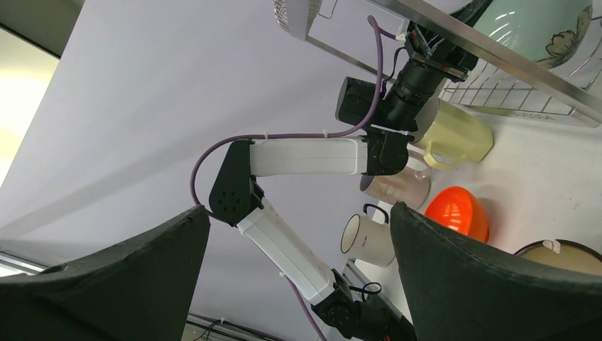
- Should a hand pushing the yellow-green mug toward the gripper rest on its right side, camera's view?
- Yes
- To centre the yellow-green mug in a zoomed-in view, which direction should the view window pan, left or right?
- Right
